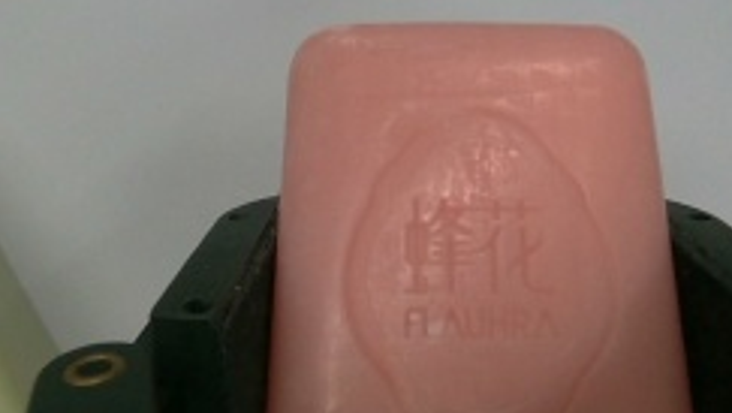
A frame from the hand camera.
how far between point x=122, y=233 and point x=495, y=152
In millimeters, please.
126

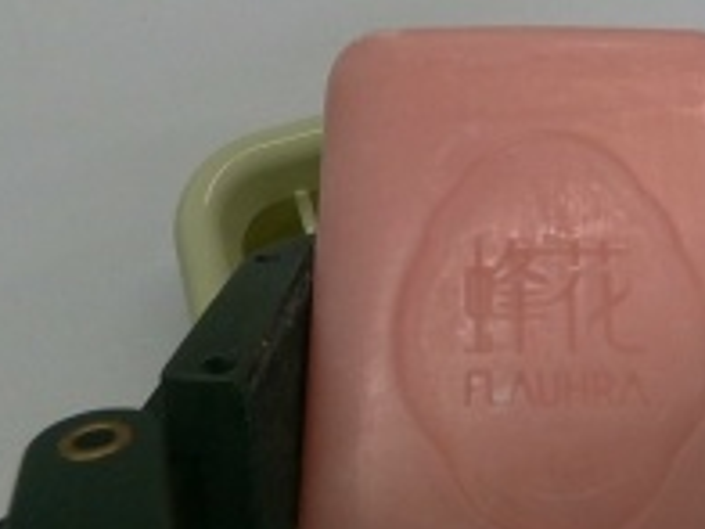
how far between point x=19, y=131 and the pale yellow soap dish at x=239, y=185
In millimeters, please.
77

